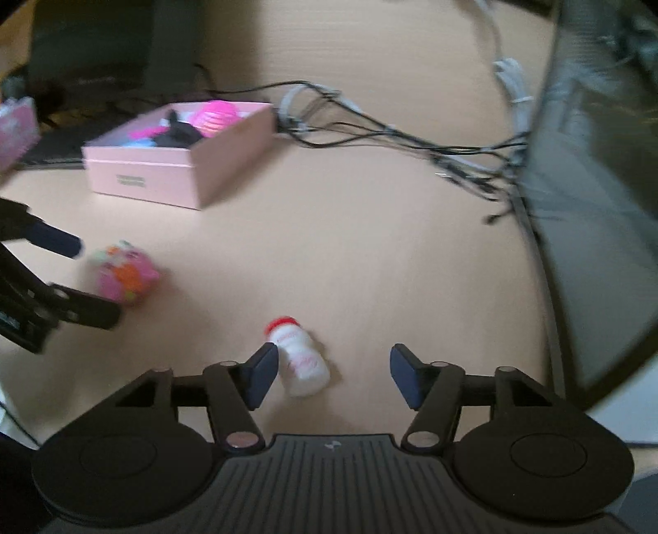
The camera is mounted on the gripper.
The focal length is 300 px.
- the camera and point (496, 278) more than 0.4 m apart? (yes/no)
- No.
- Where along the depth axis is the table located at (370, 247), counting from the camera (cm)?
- 26.8 cm.
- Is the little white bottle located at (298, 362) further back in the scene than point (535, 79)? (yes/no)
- No.
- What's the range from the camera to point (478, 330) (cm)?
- 21.2 cm.
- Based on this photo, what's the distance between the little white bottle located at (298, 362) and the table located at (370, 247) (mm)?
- 157 mm.
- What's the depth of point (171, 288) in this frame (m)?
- 0.213 m.
